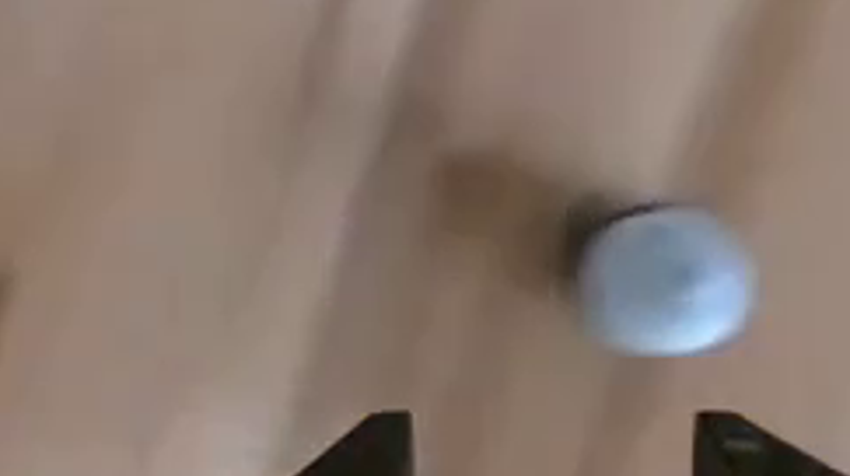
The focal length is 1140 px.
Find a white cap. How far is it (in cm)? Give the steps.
Position in the image: (666, 271)
Endpoints: (575, 281), (753, 281)
Size in pixels = 753 − 575 = 178 px
Physical size ≈ 2.3 cm
Distance = focal length × physical size ÷ size in pixels = 1140 × 2.3 ÷ 178 = 14.7 cm
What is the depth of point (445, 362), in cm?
17.4
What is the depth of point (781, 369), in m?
0.179
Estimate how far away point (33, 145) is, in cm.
16.5
